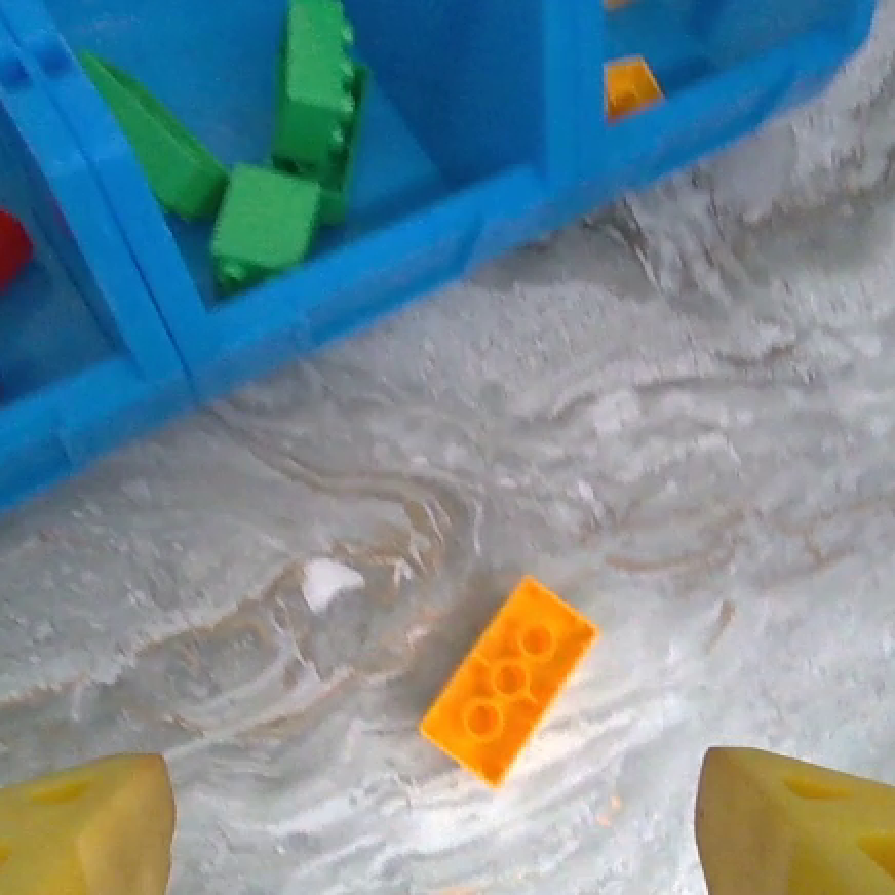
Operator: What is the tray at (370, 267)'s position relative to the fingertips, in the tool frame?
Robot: left by 0.020 m, up by 0.025 m, forward by 0.201 m
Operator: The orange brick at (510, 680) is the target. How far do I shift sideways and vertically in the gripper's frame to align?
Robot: right by 0.027 m, down by 0.101 m
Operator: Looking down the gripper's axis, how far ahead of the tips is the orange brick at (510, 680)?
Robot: approx. 0.148 m
